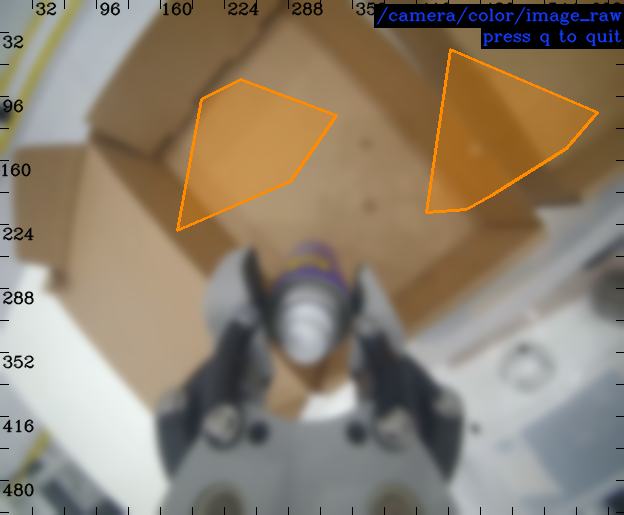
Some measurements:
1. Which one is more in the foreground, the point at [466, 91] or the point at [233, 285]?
the point at [233, 285]
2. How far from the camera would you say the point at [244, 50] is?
21.8 centimetres
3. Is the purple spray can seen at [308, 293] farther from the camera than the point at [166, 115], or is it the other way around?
the point at [166, 115]
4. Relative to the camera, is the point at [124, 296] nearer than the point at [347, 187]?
no
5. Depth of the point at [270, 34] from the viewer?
21.1 centimetres
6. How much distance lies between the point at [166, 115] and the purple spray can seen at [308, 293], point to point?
24.2 centimetres
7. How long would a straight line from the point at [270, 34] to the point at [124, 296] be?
31.4 centimetres
